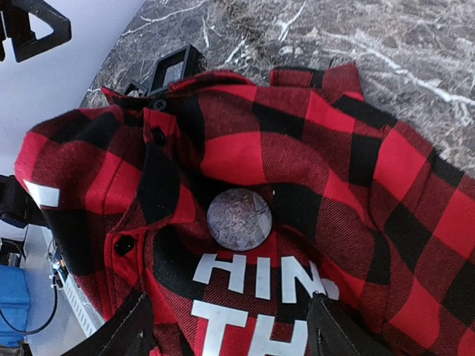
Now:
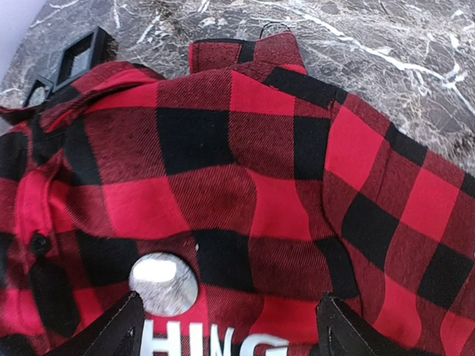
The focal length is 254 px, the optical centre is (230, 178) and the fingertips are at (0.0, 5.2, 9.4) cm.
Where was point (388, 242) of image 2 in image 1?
[421, 250]
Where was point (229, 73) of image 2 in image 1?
[309, 91]
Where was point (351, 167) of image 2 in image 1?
[395, 180]
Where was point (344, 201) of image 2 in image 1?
[387, 207]
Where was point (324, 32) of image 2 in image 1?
[383, 65]
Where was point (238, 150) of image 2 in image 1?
[308, 148]
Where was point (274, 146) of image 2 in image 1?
[335, 153]
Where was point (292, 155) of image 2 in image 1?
[348, 163]
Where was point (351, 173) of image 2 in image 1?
[395, 185]
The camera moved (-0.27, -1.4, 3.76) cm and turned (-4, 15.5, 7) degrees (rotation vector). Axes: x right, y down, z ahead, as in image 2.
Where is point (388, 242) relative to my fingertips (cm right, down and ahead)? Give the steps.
In image 1: (421, 250)
Lens distortion: too large to triangulate
Estimated depth ≈ 13.2 cm
Right of the camera ≈ 9.7 cm
Down from the camera ≈ 4.0 cm
From the fingertips = (right, down, depth) - fingertips = (9.7, 4.0, 13.2) - (0.0, 5.2, 9.4) = (9.7, -1.2, 3.8) cm
Would closing now pinch that exact spot? no
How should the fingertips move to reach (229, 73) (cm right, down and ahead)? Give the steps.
In image 1: (309, 91)
Lens distortion: small
Without the rotation = (309, 91) rotated by (4, -15.5, -7) degrees = (227, 70)
Shift in y = 70 - 73 = -3 px, too small to triangulate
Estimated depth ≈ 13.1 cm
Right of the camera ≈ 0.0 cm
Down from the camera ≈ -5.8 cm
From the fingertips = (right, down, depth) - fingertips = (0.0, -5.8, 13.1) - (0.0, 5.2, 9.4) = (0.0, -11.0, 3.7) cm
Would closing now pinch that exact spot? no
